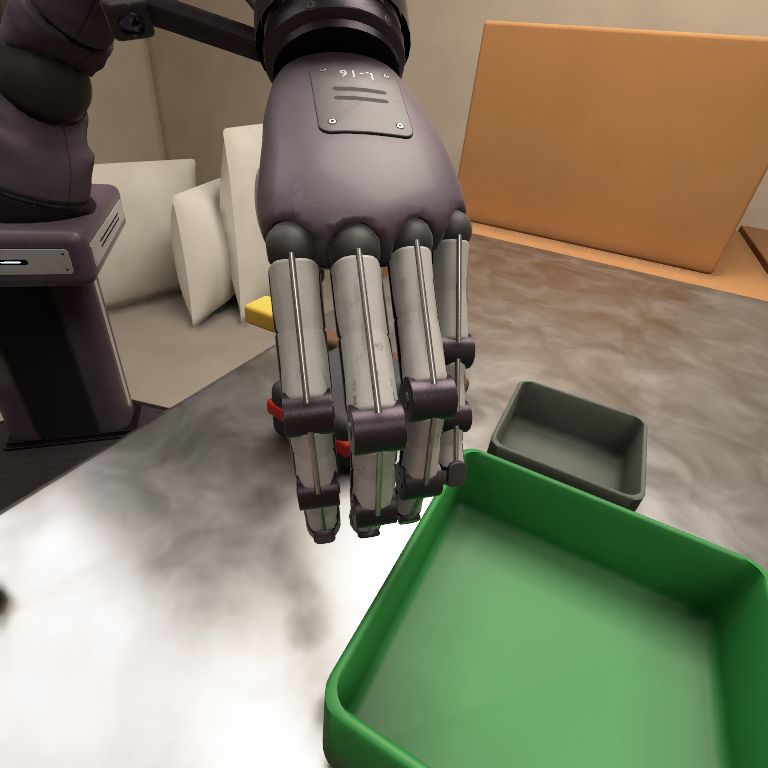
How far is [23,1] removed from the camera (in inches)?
19.86

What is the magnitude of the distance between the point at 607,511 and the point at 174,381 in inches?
71.50

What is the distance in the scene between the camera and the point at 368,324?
137mm

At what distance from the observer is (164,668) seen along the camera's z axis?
0.632 ft

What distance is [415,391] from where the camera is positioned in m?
0.140

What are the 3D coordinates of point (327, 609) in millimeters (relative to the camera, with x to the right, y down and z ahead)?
(-28, 111, 220)

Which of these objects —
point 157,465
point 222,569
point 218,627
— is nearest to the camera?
point 218,627

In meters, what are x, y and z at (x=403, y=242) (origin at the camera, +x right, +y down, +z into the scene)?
(0.007, -0.047, 0.149)

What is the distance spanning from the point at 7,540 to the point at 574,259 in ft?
2.572

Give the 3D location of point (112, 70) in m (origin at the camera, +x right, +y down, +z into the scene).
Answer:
(-1.663, -1.921, 2.739)

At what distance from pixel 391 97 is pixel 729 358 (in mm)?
508

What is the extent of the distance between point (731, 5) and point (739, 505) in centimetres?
223.1

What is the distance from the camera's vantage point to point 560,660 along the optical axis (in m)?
0.207

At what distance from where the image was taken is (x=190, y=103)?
9.585 ft

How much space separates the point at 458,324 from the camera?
0.162 metres

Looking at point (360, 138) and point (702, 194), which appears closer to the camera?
point (360, 138)

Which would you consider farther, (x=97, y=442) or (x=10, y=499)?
(x=97, y=442)

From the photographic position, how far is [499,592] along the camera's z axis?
0.762 feet

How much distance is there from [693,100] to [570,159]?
11.05 inches

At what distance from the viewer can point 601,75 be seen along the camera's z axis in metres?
1.104

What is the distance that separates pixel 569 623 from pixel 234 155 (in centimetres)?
203.4

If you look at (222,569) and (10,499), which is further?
(10,499)

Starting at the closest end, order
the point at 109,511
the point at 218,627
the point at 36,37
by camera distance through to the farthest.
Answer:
the point at 218,627
the point at 109,511
the point at 36,37
